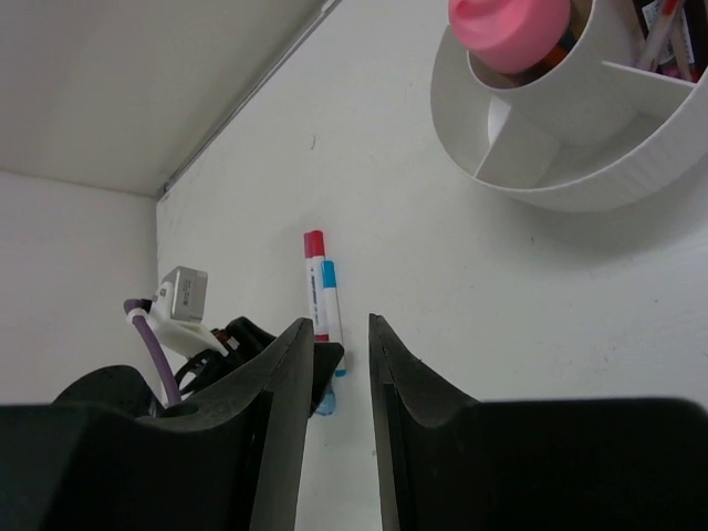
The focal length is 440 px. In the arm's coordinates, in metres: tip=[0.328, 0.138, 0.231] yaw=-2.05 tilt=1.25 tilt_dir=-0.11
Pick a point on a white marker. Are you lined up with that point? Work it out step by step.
White marker: at (328, 266)
Going straight down, the gripper lands at: (583, 340)
Offset right in the picture ≈ -0.247 m
Offset up in the picture ≈ 0.091 m
Picture right, in the arm's axes = (cos(yaw), sin(yaw)) = (cos(-2.05), sin(-2.05)) = (-0.461, -0.887)
Picture up, in the arm's axes = (-sin(yaw), cos(yaw)) = (0.887, -0.461)
Move = offset right × picture right + offset up × picture up = -0.247 × (-0.461, -0.887) + 0.091 × (0.887, -0.461) = (0.195, 0.177) m
Target = tip + move = (0.328, 0.138) + (0.195, 0.177) = (0.523, 0.315) m
Length of the move = √(0.195² + 0.177²) = 0.263 m
Lined up (within 0.02 m)? 0.263 ≥ 0.02, so no
